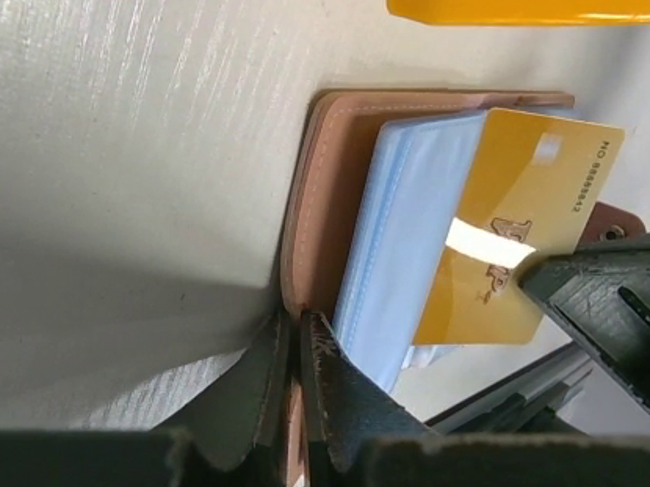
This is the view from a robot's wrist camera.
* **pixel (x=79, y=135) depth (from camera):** 8.5 cm.
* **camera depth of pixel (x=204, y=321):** 12.6 cm.
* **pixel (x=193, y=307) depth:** 12.2 cm.
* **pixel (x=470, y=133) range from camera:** 15.8 cm.
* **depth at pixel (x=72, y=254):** 9.3 cm.
